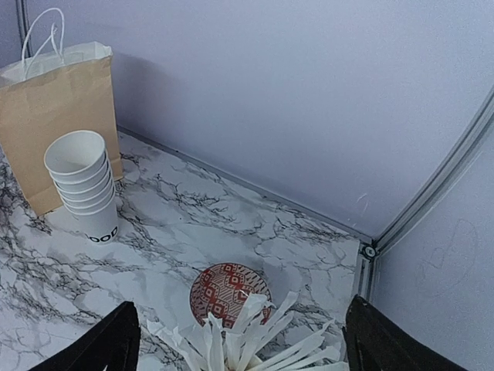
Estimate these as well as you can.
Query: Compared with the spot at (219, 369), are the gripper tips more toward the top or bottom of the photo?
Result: top
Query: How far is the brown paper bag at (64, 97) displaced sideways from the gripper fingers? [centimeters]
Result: left 27.4
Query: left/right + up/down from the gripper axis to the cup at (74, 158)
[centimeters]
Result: left 24.4, then down 2.7
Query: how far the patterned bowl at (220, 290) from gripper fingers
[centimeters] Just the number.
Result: 29.2
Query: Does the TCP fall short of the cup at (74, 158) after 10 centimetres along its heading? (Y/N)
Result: Y
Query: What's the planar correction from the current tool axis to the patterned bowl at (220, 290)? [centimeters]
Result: left 3.0, then down 21.1
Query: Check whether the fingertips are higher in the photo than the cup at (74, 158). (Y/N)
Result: N
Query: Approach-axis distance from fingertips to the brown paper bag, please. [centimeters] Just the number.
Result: 30.2
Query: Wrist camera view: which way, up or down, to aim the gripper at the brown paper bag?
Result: up
